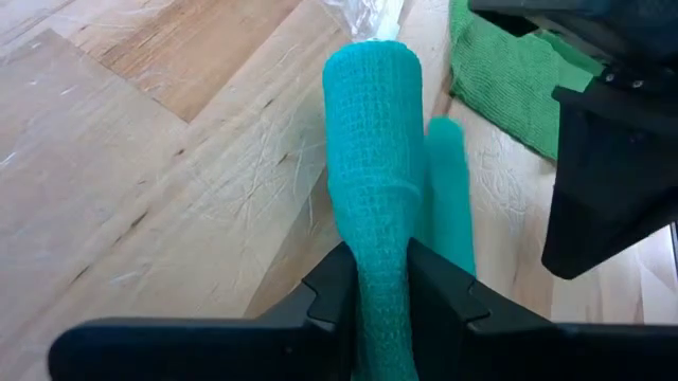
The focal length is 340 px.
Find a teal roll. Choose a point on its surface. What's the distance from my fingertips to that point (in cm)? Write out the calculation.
Where the fingertips would meet: at (373, 253), depth ≈ 11.0 cm
Teal roll: at (373, 69), depth ≈ 9.9 cm
Forward = object depth - fingertip depth = 9.9 - 11.0 = -1.1 cm
Right of the fingertips ≈ -0.1 cm
Down from the fingertips ≈ -5.5 cm
Total distance = √(forward² + right² + down²) = √((-1.1)² + (-0.1)² + (-5.5)²) = 5.6 cm
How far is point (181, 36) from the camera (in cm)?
11.3
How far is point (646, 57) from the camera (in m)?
0.090
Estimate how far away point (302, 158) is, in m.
0.123
